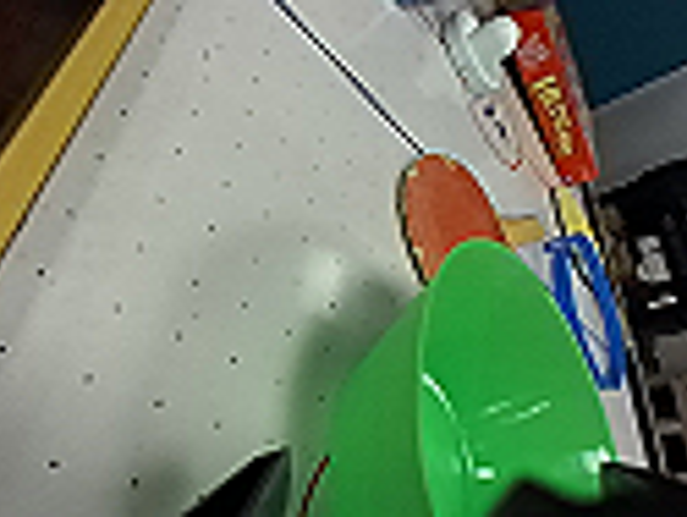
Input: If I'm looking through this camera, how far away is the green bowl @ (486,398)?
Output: 0.294 meters
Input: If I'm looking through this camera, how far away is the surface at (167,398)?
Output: 0.173 meters
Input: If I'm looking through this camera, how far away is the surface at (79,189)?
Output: 0.174 meters
